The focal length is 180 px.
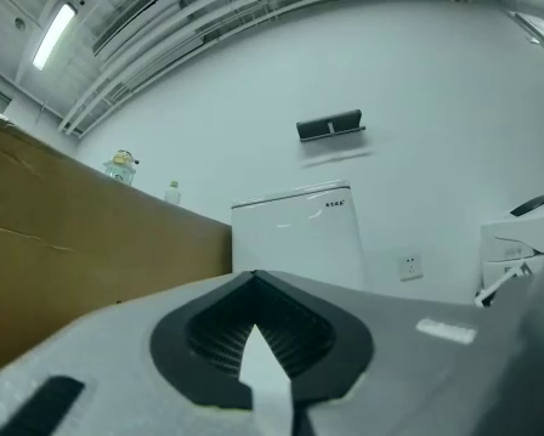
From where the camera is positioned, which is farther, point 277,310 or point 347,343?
point 277,310

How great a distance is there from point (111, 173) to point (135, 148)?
50.66 inches

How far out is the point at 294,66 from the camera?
954 mm

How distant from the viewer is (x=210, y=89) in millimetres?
1150

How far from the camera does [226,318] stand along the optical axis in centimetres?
8.7

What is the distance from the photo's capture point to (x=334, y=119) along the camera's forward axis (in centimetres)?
71.5

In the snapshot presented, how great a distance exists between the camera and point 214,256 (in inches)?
19.96

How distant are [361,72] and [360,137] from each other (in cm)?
47.8

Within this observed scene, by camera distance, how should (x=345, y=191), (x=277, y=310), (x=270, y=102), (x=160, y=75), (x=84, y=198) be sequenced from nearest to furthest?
(x=277, y=310)
(x=84, y=198)
(x=345, y=191)
(x=270, y=102)
(x=160, y=75)

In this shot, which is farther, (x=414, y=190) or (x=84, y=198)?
(x=414, y=190)

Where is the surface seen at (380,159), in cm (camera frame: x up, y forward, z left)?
(23.1, 70.7, -46.9)

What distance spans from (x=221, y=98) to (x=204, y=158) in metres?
0.495

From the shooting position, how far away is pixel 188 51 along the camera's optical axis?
140.1 centimetres

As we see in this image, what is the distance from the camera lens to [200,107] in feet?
3.700

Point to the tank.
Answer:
(299, 236)

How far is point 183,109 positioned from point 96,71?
2.078 m

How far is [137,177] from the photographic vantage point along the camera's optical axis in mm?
1180

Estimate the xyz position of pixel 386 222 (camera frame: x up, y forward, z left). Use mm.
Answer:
(-30, 659, -436)
